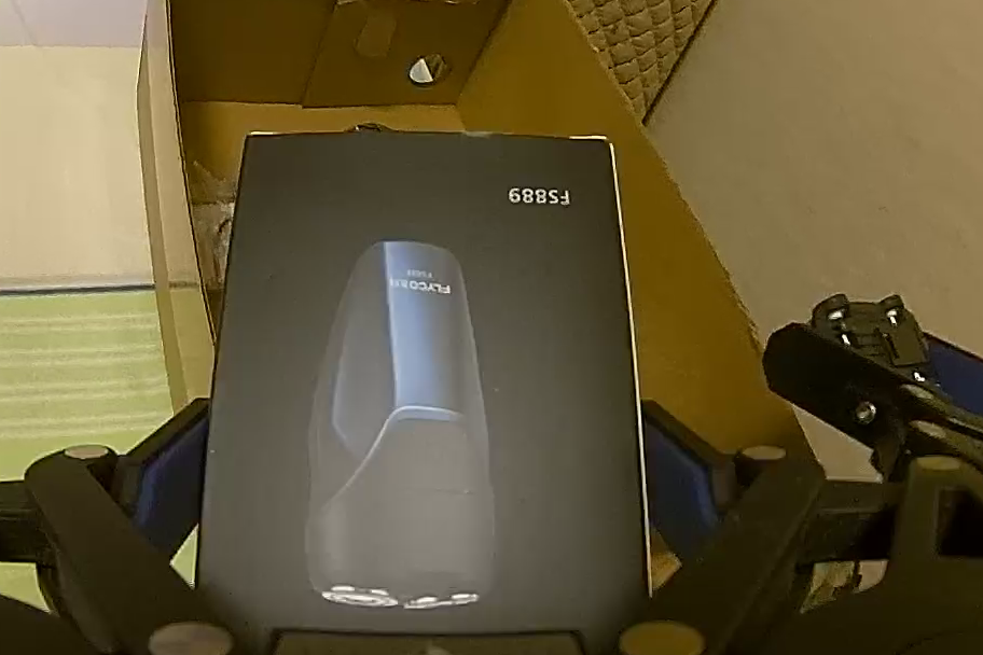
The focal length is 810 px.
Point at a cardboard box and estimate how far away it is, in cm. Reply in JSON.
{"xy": [428, 408], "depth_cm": 13.4}
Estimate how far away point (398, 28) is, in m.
0.461
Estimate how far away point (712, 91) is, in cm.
93.1
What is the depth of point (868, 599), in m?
0.060
